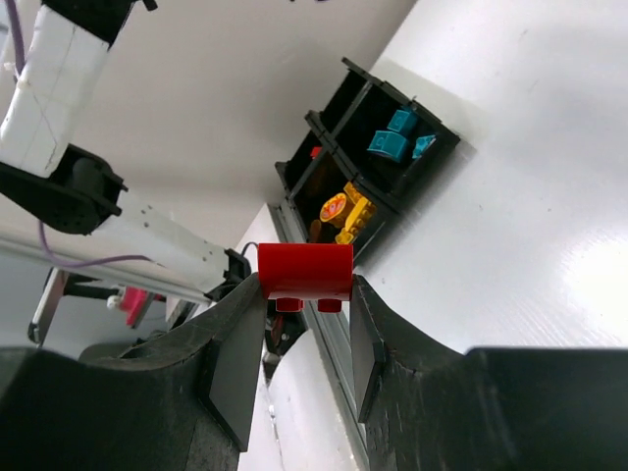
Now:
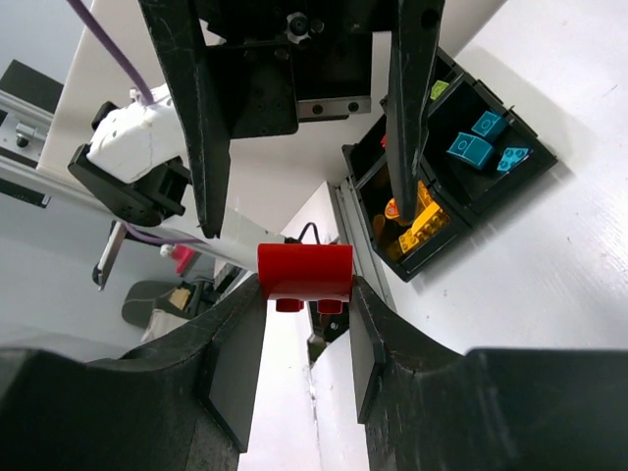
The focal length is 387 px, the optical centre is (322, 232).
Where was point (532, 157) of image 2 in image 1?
[438, 138]
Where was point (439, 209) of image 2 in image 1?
[367, 202]
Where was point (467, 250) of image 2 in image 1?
[398, 237]
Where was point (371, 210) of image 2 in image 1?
[307, 217]
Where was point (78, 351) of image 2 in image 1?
hidden
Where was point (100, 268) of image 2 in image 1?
[35, 322]
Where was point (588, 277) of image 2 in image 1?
[500, 235]
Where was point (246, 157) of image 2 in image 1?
[182, 186]
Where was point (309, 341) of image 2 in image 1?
[264, 361]
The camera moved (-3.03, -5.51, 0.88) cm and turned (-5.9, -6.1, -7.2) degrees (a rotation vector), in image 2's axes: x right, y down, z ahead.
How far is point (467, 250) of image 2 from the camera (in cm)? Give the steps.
Match in image 1: (398, 237)
Lens distortion: small
With the camera's turn undone = (398, 237) rotated by (5.9, 6.1, 7.2) degrees = (443, 209)
Disparity in y = 209 - 250 = -41 px
Pixels from centre = 209 - 232 = -23 px
Depth = (focal length * move down - pixels from centre * move ahead) / disparity = (387 * (-5.51) - (-23) * 0.88) / (-41) = (-2132.37 - (-20.24)) / (-41) = -2112.13 / (-41) = 51.5 cm
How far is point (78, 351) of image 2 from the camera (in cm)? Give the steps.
Match in image 1: hidden, so can't triangulate
Depth ≈ 250.0 cm
